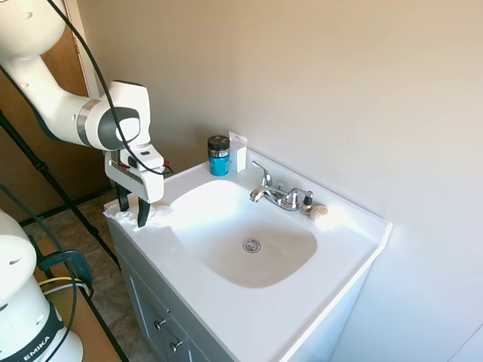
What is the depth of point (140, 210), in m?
0.722
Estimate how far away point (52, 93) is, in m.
0.554
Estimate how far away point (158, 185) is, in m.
0.675
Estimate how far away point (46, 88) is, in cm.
53.6
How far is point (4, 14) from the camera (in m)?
0.351
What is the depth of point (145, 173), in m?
0.651
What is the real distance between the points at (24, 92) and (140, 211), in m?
0.335
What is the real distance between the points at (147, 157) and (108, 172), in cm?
17.8
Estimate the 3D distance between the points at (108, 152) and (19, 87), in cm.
25.5
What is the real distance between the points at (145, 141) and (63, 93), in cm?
17.9
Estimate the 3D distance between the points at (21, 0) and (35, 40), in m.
0.048
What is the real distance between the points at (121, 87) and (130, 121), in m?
0.077
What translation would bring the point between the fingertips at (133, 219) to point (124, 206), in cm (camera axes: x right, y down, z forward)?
-2.8, -3.3, 1.2
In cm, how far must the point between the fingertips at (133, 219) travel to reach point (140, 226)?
4.9
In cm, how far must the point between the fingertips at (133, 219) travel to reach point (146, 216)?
6.2
